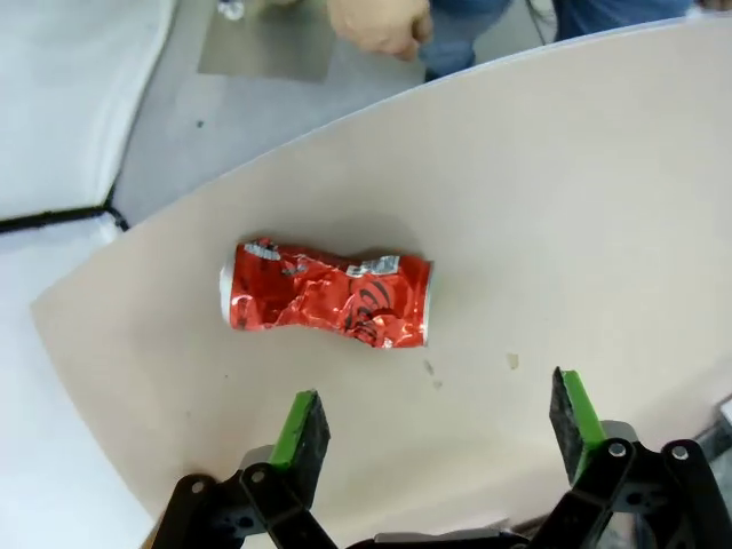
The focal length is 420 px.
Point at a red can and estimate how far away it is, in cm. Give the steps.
Position in the image: (325, 310)
Endpoints: (219, 281), (428, 305)
Size in the image = √((428 − 219)² + (305 − 281)²) = 210 px
True size ≈ 11.7 cm
Depth = focal length × true size ÷ size in the image = 420 × 11.7 ÷ 210 = 23.4 cm
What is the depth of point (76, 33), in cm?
76.9
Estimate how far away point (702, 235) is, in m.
0.24
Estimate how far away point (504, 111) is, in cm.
23.6
